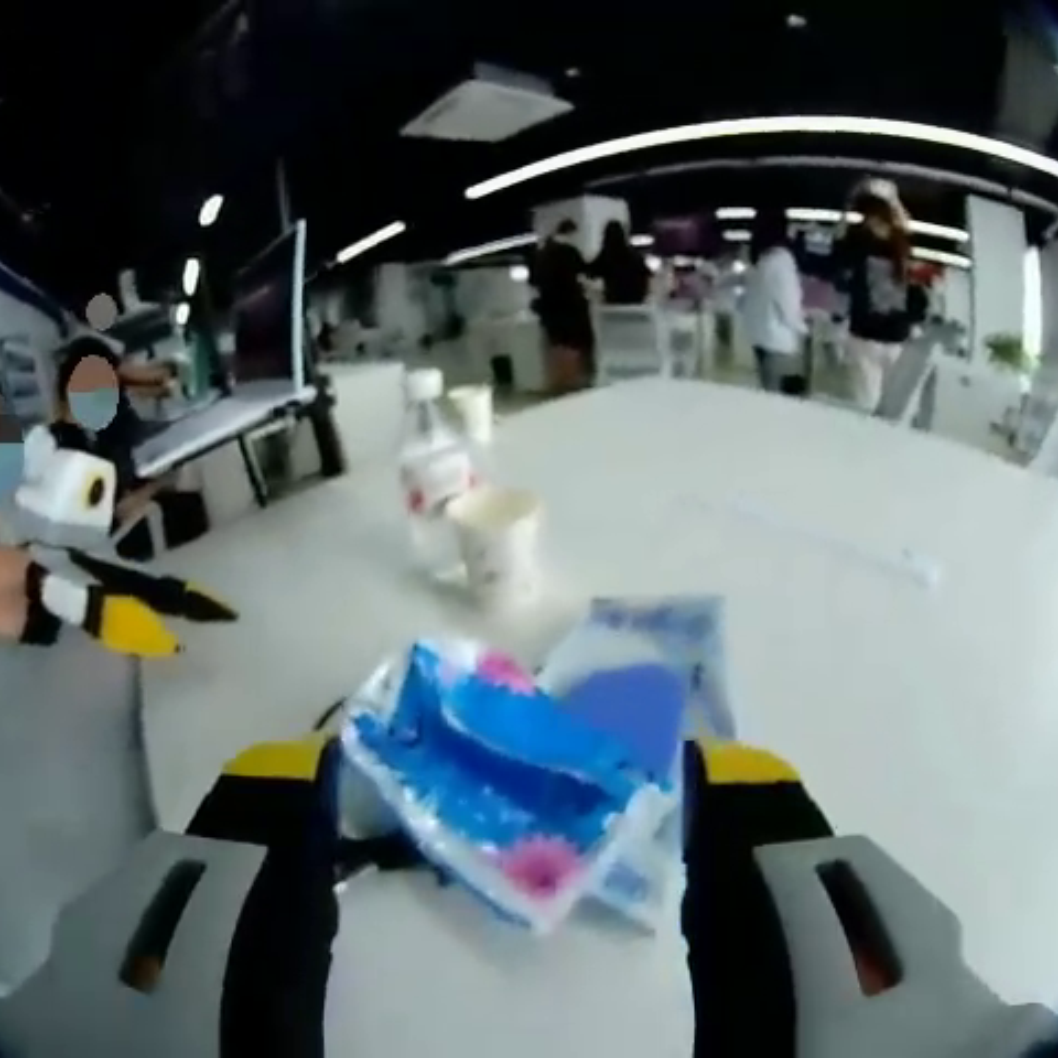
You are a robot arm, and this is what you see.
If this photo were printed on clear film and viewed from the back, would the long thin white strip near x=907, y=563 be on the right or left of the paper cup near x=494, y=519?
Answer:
left
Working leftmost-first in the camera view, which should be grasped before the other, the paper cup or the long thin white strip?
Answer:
the paper cup
